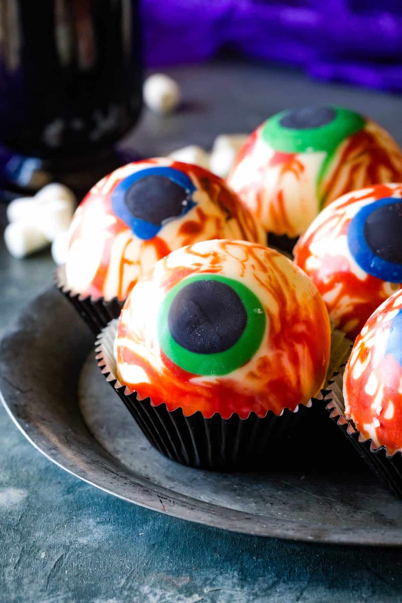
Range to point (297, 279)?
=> About 14.0 inches.
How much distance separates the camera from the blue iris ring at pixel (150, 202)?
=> The camera is 15.5 inches from the blue iris ring at pixel (150, 202).
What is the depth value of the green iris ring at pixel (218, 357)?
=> Somewhere near 13.4 inches.
